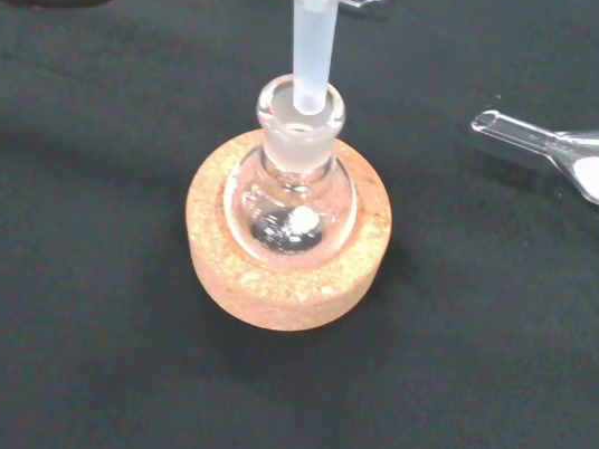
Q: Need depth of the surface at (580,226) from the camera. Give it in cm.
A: It's 30.5 cm away.
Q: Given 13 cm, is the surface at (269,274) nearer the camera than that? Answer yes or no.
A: No.
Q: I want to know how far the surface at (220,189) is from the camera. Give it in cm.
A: I'd say 26.3 cm.
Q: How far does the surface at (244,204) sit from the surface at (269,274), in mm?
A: That's roughly 28 mm.
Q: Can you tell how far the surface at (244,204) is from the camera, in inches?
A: Roughly 10.0 in from the viewpoint.
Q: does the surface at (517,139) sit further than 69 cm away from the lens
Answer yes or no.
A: No.
